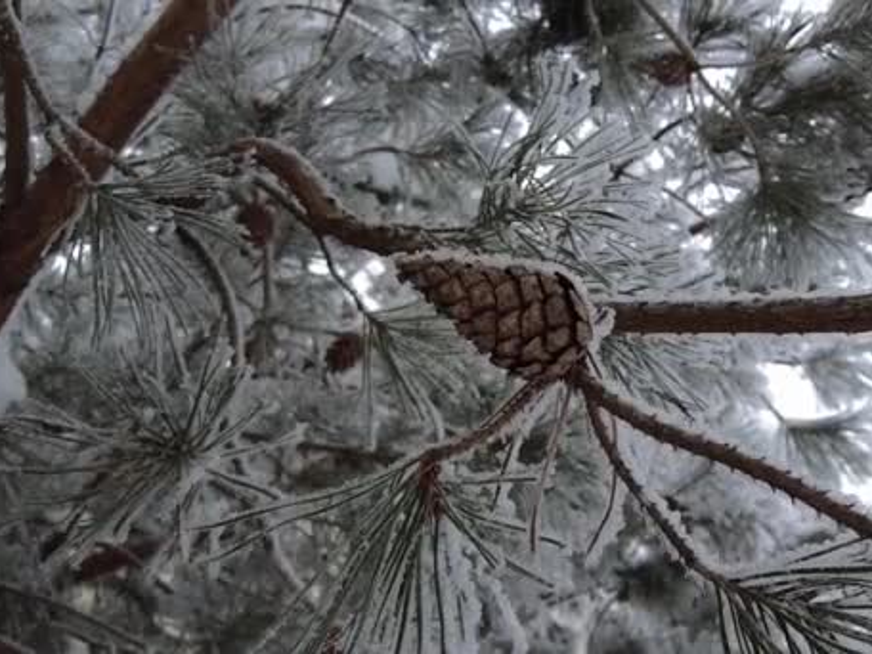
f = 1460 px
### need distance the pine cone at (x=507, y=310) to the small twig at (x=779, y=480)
9.3 cm

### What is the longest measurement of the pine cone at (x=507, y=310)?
6.1 cm

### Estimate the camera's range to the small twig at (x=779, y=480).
41.8 cm

